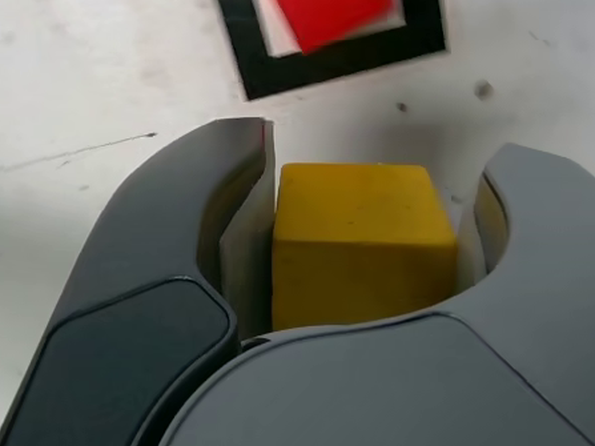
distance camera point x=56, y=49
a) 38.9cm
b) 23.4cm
b)
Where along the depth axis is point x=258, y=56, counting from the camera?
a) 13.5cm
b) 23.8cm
b)
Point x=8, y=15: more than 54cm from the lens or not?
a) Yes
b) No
b)
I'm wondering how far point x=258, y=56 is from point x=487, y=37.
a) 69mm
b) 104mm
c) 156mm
b)
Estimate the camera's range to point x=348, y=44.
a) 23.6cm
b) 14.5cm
a)
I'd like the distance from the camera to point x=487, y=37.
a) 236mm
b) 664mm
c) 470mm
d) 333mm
a)
